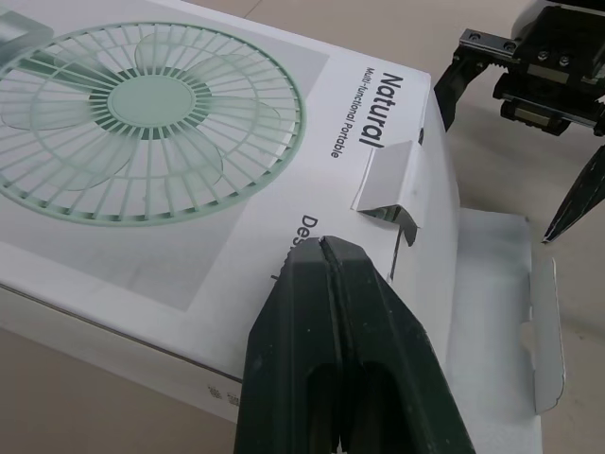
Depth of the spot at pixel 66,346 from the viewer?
12.2 cm
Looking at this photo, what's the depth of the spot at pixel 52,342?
12.5 cm
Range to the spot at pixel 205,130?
12.8 cm
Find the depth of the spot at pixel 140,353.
9.3 cm
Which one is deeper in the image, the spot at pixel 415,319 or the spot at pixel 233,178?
the spot at pixel 233,178
